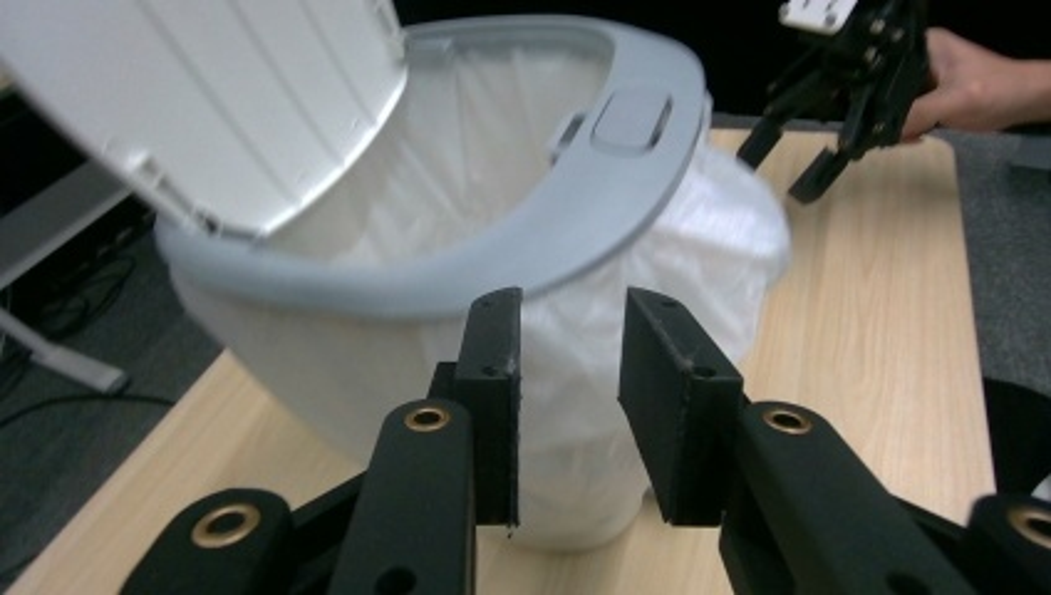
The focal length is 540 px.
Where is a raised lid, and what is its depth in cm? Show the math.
Location: (211, 102)
Endpoints: (50, 117), (385, 117)
Apparent size = 385 − 50 = 335 px
Physical size ≈ 13.9 cm
Depth = focal length × physical size ÷ apparent size = 540 × 13.9 ÷ 335 = 22.4 cm
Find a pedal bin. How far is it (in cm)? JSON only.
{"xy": [410, 360], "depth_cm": 16.7}
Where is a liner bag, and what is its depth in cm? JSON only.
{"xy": [729, 224], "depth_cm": 15.9}
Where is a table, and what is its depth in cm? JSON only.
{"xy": [881, 335], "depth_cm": 38.4}
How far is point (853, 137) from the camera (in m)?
0.37
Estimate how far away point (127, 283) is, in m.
1.84
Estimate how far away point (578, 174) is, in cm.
16.7
